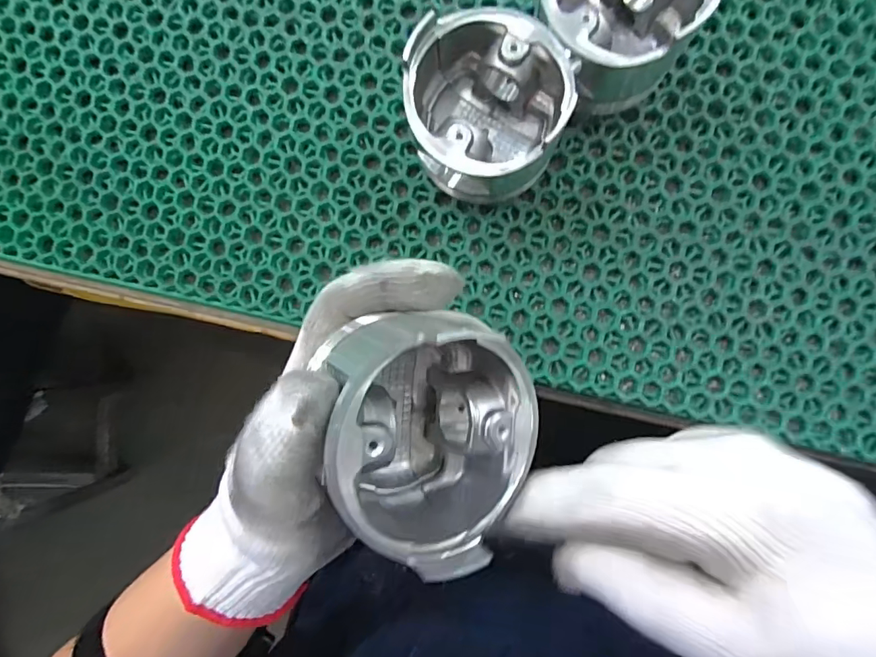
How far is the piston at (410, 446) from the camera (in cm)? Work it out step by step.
Endpoints: (424, 311), (424, 581)
Real span: about 9.3 cm
Span in the image = 581 - 311 = 270 px
Focal length: about 480 px
Distance from the camera = focal length * real span / span in the image = 480 * 9.3 / 270 = 16.5 cm
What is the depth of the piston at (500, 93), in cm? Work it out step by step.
Endpoints: (489, 7), (489, 204)
Real span: about 9.2 cm
Span in the image = 204 - 7 = 197 px
Distance from the camera = focal length * real span / span in the image = 480 * 9.2 / 197 = 22.4 cm
